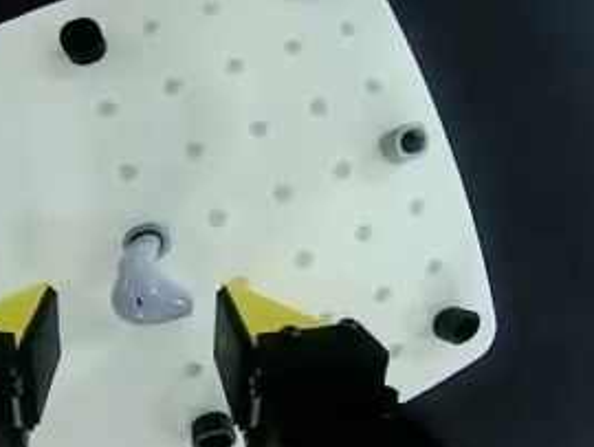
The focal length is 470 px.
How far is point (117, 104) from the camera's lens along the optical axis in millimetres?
123

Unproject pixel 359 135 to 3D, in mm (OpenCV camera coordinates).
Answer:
(20, -26, 142)

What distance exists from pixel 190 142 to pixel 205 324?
53 mm

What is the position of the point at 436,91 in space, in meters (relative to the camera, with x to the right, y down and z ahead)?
(0.051, -0.043, 0.156)

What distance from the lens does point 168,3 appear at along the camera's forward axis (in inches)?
4.99

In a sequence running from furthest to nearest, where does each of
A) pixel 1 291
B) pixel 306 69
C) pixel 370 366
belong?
1. pixel 306 69
2. pixel 1 291
3. pixel 370 366

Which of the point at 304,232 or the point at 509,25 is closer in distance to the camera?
the point at 304,232

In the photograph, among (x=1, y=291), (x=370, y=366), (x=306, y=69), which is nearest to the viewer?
(x=370, y=366)

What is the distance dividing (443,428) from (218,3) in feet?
0.55

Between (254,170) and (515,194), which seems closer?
(254,170)

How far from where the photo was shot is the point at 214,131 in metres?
0.13

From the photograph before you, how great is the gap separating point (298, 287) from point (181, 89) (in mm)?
67

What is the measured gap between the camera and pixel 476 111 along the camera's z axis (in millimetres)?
160

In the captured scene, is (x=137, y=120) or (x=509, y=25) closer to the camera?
(x=137, y=120)

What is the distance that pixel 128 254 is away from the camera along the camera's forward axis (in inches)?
4.05

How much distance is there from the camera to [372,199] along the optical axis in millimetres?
143

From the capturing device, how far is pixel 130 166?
0.407ft

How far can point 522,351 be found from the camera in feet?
0.54

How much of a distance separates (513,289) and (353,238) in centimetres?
7.5

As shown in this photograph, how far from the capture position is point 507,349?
0.16m

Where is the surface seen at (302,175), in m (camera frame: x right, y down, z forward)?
(0.002, -0.014, 0.137)

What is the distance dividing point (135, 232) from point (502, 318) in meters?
0.13

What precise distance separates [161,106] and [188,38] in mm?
23
